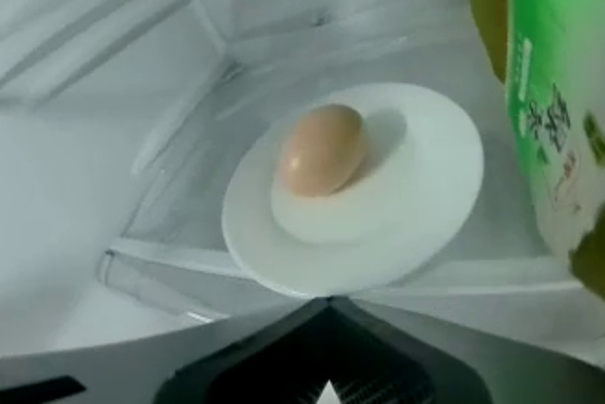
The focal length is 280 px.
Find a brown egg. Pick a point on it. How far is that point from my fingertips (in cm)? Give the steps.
Where the fingertips would meet: at (316, 301), depth ≈ 10.7 cm
Brown egg: at (323, 150), depth ≈ 13.8 cm
Ahead = object depth − fingertip depth = 13.8 − 10.7 = 3.1 cm
Right of the fingertips ≈ 0.2 cm
Down from the fingertips ≈ -6.3 cm
Total distance = √(ahead² + right² + down²) = √(3.1² + 0.2² + (-6.3)²) = 7.0 cm
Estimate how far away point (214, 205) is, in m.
0.23
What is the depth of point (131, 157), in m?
0.23
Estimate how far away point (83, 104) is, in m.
0.19
